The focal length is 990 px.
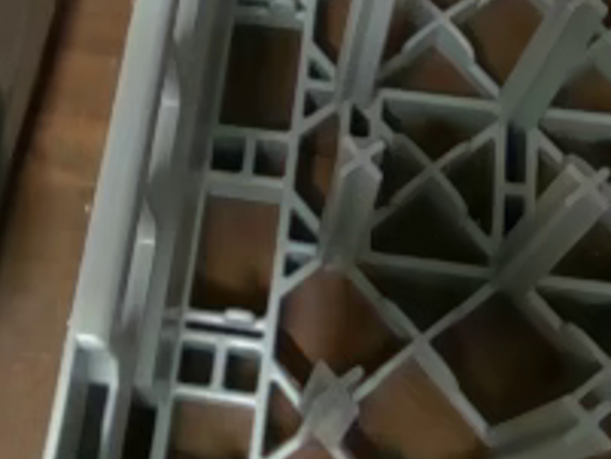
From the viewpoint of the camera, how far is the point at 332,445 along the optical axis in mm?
292

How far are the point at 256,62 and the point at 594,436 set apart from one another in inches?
6.14

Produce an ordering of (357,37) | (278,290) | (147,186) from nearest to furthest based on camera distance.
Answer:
1. (147,186)
2. (357,37)
3. (278,290)

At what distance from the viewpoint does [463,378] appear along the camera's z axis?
308 millimetres

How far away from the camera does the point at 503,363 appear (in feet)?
1.016

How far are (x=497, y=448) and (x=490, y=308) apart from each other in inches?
1.61

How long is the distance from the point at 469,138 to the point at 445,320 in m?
0.062

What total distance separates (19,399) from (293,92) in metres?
0.132

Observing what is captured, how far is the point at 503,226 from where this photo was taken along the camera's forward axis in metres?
0.312

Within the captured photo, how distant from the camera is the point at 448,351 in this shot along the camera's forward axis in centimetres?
30.9

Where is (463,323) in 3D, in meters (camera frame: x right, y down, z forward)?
(0.047, 0.028, 0.311)

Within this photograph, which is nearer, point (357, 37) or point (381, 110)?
point (357, 37)

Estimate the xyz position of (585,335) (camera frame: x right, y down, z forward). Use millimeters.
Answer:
(80, 30, 301)

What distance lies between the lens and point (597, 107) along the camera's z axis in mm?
330

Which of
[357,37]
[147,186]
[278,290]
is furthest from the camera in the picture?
[278,290]

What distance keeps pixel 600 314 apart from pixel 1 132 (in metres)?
0.200

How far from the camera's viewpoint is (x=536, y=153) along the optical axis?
1.051 ft

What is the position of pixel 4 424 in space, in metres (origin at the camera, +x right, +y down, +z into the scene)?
(-0.093, 0.059, 0.303)

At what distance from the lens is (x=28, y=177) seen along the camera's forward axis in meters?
0.327

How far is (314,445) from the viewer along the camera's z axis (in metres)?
0.301

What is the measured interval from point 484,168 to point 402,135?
0.095 feet

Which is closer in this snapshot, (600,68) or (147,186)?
(147,186)
